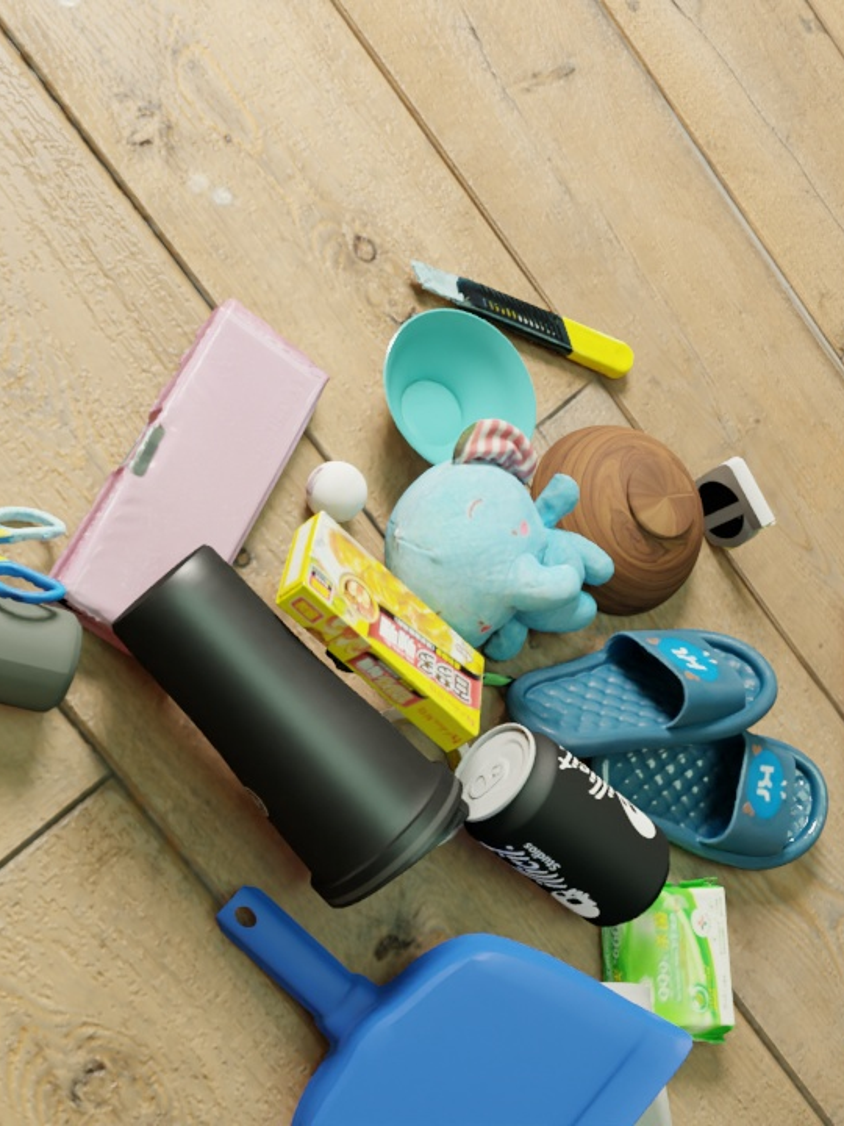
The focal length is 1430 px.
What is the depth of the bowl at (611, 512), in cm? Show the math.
Edges: (570, 431), (666, 601)
Real size parallel to the image plane ≈ 14.4 cm
Apparent size = √((666 − 570)² + (601 − 431)²) = 195 px
Distance from the camera = focal length × real size / apparent size = 1430 × 14.4 / 195 = 105.6 cm
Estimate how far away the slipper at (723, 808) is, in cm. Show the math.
Edges: (592, 759), (825, 819)
Real size parallel to the image plane ≈ 17.6 cm
Apparent size = √((825 − 592)² + (819 − 759)²) = 241 px
Distance from the camera = focal length × real size / apparent size = 1430 × 17.6 / 241 = 104.4 cm
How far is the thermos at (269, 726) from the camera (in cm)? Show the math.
Edges: (177, 565), (414, 866)
Real size parallel to the image plane ≈ 22.2 cm
Apparent size = √((414 − 177)² + (866 − 565)²) = 383 px
Distance from the camera = focal length × real size / apparent size = 1430 × 22.2 / 383 = 82.9 cm
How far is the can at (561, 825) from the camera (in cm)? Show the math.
Edges: (462, 754), (656, 900)
Real size parallel to the image plane ≈ 15.9 cm
Apparent size = √((656 − 462)² + (900 − 754)²) = 243 px
Distance from the camera = focal length × real size / apparent size = 1430 × 15.9 / 243 = 93.6 cm
